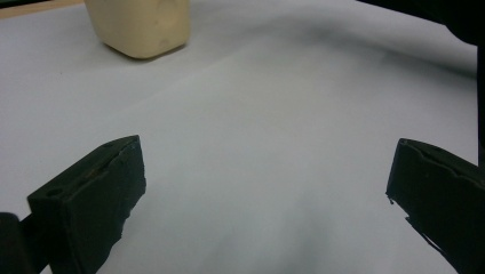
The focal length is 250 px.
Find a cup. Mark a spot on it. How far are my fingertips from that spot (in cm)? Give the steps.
Where the fingertips would meet: pixel (264, 141), depth ≈ 11.2 cm
Cup: pixel (141, 26), depth ≈ 23.1 cm
Forward = object depth - fingertip depth = 23.1 - 11.2 = 11.9 cm
Right of the fingertips ≈ -10.5 cm
Down from the fingertips ≈ -10.6 cm
Distance = √(forward² + right² + down²) = √(11.9² + (-10.5)² + (-10.6)²) = 19.1 cm
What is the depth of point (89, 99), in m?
0.21
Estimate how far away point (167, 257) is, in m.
0.13
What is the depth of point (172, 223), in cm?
14.1
